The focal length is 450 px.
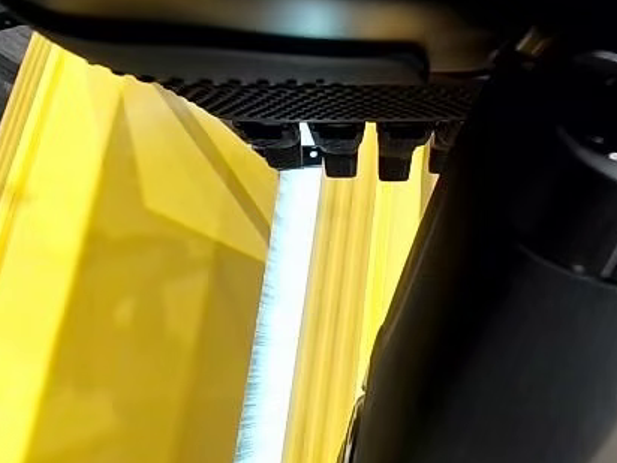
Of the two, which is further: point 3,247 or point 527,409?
point 3,247

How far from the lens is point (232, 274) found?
0.80 meters

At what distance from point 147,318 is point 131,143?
0.754 feet

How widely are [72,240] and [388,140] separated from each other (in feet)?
1.62

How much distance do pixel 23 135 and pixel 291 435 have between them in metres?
0.42

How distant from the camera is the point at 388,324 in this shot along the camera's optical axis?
0.268 ft

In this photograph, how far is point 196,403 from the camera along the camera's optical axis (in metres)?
0.74

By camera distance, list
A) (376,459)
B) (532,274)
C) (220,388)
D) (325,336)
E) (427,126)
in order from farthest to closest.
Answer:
(220,388), (325,336), (427,126), (376,459), (532,274)

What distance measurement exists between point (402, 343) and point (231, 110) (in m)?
0.06

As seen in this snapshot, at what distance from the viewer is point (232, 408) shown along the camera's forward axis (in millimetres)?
816

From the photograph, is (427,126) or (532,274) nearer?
(532,274)

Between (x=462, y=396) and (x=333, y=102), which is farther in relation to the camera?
(x=333, y=102)

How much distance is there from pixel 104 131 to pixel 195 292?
0.27 m

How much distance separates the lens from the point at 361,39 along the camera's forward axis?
5.6 centimetres

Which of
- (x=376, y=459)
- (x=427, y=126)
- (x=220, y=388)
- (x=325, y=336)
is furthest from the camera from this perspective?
(x=220, y=388)

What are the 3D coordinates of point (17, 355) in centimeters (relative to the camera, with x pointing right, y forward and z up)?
(-28.6, 50.7, -12.3)

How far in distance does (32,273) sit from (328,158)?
45.2 centimetres

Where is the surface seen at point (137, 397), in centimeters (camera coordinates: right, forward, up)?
(-21.6, 63.7, -21.4)

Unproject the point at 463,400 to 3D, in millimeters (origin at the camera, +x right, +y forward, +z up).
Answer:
(24, 68, -26)

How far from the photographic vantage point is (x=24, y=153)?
51.1cm

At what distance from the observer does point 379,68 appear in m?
0.06

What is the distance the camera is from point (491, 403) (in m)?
0.07

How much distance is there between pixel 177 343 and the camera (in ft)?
2.28
